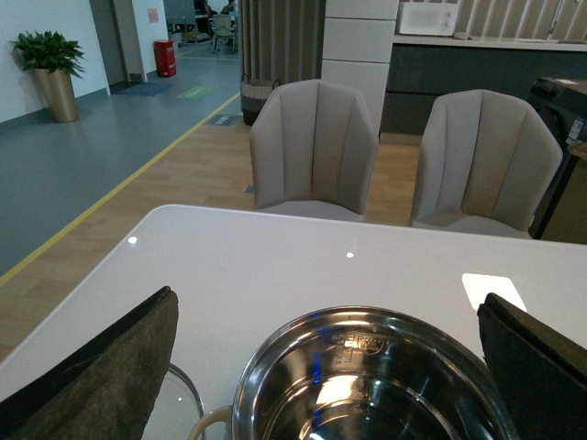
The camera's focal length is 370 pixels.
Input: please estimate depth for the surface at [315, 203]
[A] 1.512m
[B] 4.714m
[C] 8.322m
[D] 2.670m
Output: A
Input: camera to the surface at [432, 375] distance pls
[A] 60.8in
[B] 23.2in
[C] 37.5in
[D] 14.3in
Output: D
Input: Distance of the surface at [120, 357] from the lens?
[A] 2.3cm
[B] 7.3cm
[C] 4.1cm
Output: B
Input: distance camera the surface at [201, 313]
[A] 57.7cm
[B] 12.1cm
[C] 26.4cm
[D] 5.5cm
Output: A
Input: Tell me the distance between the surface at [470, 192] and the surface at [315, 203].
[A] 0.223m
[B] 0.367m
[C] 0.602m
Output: C
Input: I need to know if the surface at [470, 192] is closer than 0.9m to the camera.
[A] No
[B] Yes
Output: A
